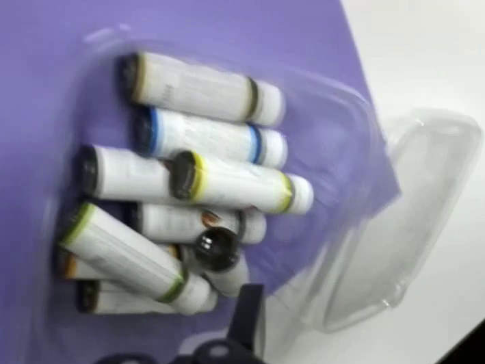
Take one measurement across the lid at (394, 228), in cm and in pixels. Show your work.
Real span: about 20.0 cm
Edge pixels: (353, 323), (446, 111)
Span in pixels = sqrt((446 - 353)^2 + (323 - 111)^2) = 232 px
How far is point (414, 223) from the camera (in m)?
0.42
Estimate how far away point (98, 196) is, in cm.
23.0
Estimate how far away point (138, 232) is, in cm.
24.7
